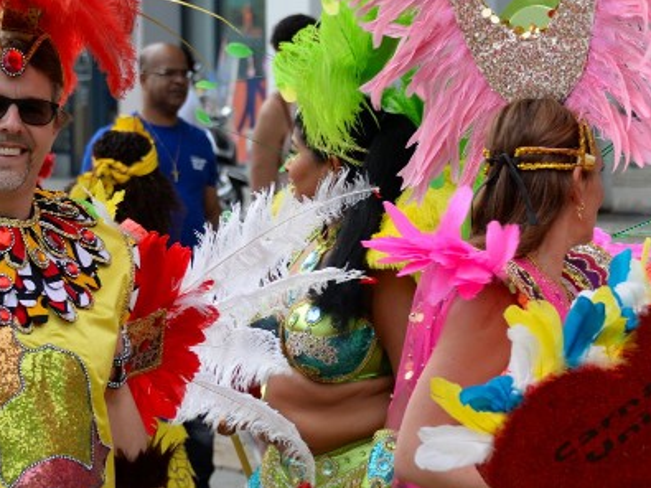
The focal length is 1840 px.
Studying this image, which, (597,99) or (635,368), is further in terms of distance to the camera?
(597,99)

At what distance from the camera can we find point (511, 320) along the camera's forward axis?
2.81m

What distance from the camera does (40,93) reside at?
11.2 ft

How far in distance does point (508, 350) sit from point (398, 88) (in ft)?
4.21

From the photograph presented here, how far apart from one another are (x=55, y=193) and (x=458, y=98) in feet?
2.71

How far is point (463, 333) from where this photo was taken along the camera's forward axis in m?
3.13

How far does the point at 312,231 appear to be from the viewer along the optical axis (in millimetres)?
4152

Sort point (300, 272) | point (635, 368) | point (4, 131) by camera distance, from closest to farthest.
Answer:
point (635, 368), point (4, 131), point (300, 272)

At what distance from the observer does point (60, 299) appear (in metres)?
3.36

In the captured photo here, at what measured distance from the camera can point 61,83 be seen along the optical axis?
350 centimetres

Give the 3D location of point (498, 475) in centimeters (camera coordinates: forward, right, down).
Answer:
(279, 26, 35)

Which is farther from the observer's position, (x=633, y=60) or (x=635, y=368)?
(x=633, y=60)

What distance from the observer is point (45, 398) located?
10.7ft

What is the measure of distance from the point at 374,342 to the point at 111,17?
1.04 m

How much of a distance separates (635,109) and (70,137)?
2248 cm

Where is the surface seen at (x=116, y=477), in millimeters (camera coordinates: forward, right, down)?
(3645, -410, 458)

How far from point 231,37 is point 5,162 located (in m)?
16.5

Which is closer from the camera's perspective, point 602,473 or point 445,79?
point 602,473

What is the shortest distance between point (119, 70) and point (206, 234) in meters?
0.52

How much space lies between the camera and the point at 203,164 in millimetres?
8299

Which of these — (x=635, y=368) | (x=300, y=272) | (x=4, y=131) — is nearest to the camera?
(x=635, y=368)

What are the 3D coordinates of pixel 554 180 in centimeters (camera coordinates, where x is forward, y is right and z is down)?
(322, 40, -11)

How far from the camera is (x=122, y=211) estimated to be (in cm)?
623
